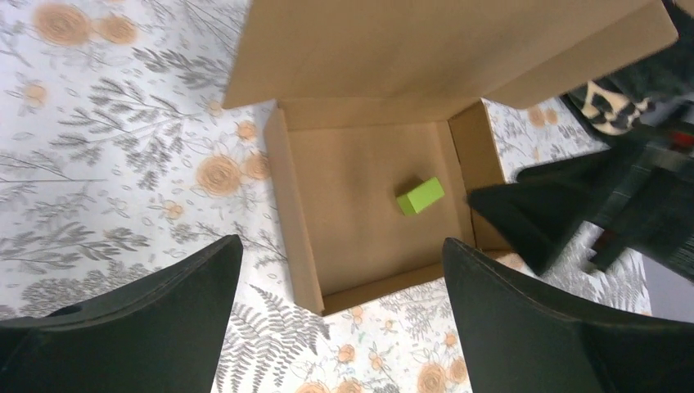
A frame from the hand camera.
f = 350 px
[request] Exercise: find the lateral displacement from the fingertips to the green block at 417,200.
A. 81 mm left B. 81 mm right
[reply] B
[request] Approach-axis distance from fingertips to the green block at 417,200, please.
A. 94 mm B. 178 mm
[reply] B
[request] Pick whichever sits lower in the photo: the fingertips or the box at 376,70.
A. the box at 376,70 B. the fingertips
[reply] B
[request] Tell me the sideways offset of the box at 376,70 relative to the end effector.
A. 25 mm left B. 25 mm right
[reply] B
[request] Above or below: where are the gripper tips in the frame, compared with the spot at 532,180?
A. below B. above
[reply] A
